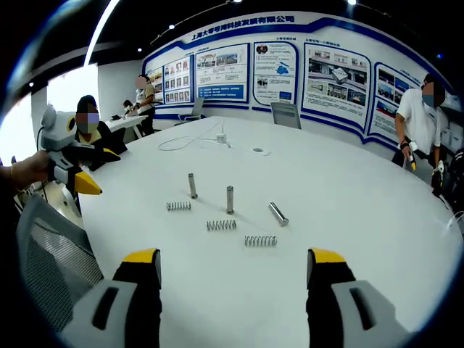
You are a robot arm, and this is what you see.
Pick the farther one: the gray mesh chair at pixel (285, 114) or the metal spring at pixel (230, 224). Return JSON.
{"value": "gray mesh chair"}

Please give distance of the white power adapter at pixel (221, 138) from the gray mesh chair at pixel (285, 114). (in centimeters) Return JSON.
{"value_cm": 113.9}

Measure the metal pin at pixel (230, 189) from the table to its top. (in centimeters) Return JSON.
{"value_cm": 5.7}

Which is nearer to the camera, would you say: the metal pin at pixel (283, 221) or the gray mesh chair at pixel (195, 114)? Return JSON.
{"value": "metal pin"}

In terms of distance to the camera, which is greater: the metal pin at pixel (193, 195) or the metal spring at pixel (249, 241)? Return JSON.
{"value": "metal pin"}

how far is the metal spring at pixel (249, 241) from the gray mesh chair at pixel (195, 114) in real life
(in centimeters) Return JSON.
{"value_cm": 286.4}

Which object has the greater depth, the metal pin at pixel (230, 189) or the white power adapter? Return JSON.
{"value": "white power adapter"}

